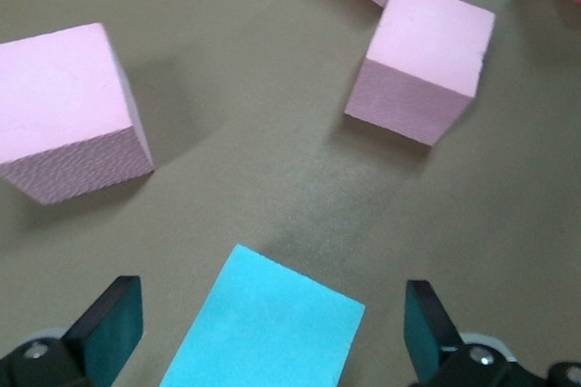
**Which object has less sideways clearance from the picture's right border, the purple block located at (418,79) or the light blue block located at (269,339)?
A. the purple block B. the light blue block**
A

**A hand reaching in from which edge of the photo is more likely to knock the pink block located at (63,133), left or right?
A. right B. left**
B

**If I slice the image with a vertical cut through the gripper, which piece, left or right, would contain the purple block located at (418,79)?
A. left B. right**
B

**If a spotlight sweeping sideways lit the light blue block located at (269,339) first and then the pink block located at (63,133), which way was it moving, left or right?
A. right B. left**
B

